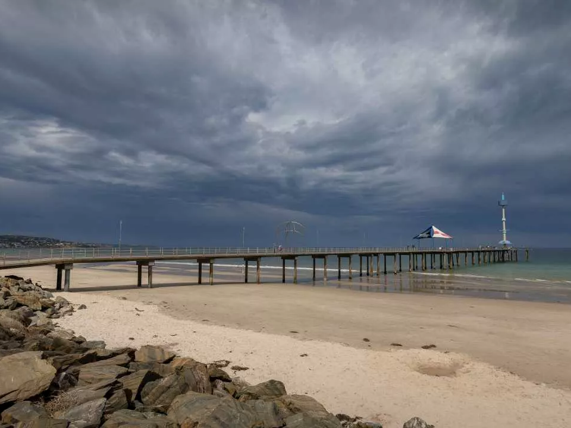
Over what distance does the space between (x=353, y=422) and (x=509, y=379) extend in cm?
597

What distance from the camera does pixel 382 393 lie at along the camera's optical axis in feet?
31.8

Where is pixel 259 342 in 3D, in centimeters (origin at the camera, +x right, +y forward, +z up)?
(-99, 1454, -502)

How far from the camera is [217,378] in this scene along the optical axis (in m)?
8.88

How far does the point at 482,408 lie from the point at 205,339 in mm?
9923

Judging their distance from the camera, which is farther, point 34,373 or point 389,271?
point 389,271

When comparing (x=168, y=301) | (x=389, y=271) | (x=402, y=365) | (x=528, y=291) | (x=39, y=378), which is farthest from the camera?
(x=389, y=271)

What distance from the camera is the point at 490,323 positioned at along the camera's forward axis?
19.7m

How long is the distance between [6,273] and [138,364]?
157 feet

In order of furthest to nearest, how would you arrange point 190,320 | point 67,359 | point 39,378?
point 190,320
point 67,359
point 39,378

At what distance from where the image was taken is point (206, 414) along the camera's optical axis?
6.36 meters

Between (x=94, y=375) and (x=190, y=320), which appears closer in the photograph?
(x=94, y=375)

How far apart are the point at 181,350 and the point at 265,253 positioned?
29.9m

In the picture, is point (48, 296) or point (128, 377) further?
point (48, 296)

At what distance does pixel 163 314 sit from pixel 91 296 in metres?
7.62

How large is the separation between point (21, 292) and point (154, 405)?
18.0 meters

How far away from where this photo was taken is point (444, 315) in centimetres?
2162

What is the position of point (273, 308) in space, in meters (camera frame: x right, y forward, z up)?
(-0.74, 23.61, -6.02)

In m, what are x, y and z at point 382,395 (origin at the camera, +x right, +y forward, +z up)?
(2.55, 9.62, -4.76)

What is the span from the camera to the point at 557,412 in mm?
8806

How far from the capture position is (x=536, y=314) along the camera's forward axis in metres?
22.6

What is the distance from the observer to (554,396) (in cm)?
970

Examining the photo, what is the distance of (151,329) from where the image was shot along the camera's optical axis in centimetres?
1628
